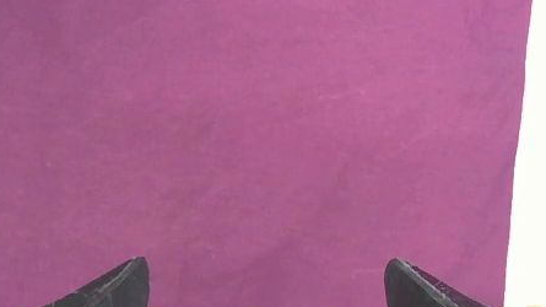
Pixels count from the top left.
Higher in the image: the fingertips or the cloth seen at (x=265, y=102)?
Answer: the cloth seen at (x=265, y=102)
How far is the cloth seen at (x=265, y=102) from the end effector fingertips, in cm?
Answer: 14.2
